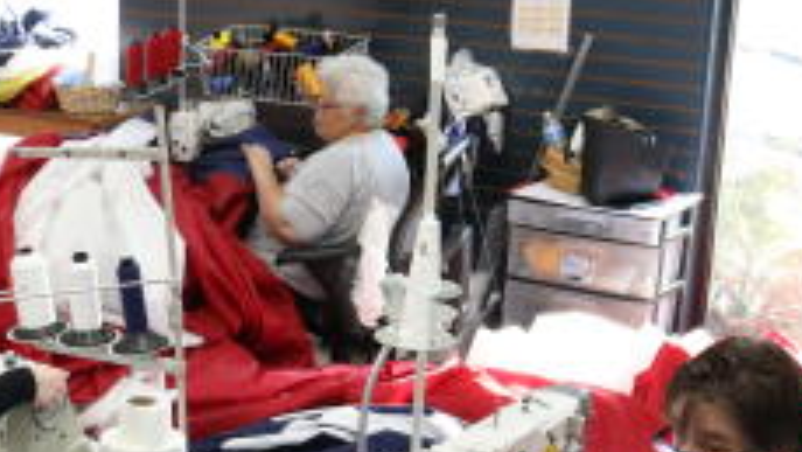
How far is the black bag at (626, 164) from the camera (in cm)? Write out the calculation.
Endpoints: (612, 111), (612, 207)
Actual size ≈ 27.8 cm
Apparent size = 207 - 111 = 96 px
Focal length ≈ 1880 px
Distance from the camera = focal length * actual size / apparent size = 1880 * 27.8 / 96 = 544.4 cm
